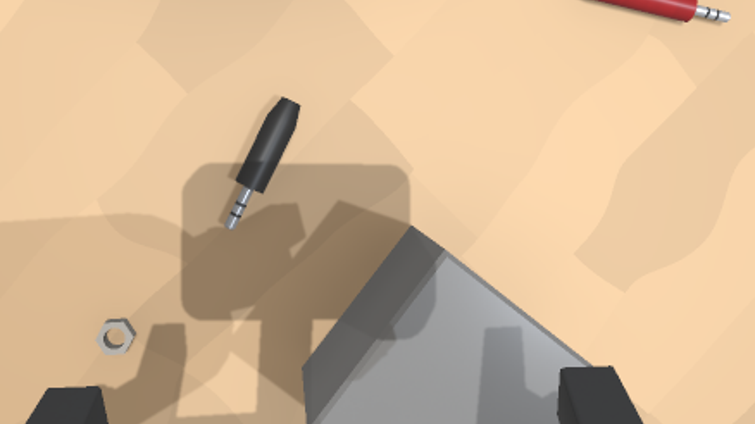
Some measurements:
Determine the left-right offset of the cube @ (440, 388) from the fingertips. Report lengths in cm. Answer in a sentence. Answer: The arm's lateral step to align the jaws with the cube @ (440, 388) is 2.4 centimeters right.
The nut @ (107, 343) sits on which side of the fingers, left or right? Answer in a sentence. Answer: Aligning the TCP with the nut @ (107, 343) requires a shift to the left.
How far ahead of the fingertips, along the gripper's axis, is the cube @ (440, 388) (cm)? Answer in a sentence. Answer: To be level with the cube @ (440, 388), the gripper must still advance 4.8 centimeters.
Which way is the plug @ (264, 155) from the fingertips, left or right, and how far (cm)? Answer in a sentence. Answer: Compared with the fingertips, the plug @ (264, 155) sits off to the side by 2.5 centimeters left.
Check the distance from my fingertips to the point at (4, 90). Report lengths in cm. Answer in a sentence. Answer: The Euclidean distance from the gripper fingertips to the point at (4, 90) is 15.8 centimeters.
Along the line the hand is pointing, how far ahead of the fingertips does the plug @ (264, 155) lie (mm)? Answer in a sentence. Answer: For the fingertips to be even with the plug @ (264, 155), the arm must advance 109 millimeters.
